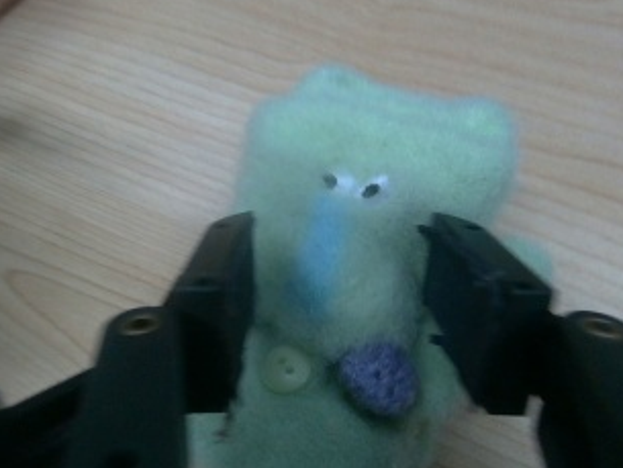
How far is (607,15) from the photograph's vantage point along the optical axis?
0.642ft

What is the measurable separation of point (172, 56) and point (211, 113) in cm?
4.0

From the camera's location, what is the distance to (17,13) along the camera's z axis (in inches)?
8.35

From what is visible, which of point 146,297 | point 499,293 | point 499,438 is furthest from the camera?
point 146,297

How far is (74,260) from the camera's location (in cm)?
15.1

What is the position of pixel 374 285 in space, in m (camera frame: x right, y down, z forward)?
(0.012, 0.010, 0.083)

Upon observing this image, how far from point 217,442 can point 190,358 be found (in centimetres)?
2.4

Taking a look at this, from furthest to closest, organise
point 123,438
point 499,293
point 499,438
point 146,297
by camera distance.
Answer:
point 146,297, point 499,438, point 499,293, point 123,438

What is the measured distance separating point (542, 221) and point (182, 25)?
174mm

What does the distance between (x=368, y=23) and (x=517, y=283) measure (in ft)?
0.546

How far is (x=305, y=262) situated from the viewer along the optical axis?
0.285ft

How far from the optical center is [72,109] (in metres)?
0.182

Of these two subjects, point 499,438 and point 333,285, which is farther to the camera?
point 499,438

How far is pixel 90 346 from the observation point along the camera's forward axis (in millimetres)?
137

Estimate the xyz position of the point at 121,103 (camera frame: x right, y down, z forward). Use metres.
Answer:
(-0.080, -0.055, 0.183)

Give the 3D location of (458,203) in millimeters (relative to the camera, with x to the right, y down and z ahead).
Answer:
(29, -6, 90)

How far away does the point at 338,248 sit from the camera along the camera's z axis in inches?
3.37

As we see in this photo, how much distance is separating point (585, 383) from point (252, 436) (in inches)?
2.16

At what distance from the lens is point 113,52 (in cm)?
19.7

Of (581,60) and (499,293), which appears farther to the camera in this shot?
(581,60)

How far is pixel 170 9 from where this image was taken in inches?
8.25

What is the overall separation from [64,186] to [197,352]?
0.419 ft
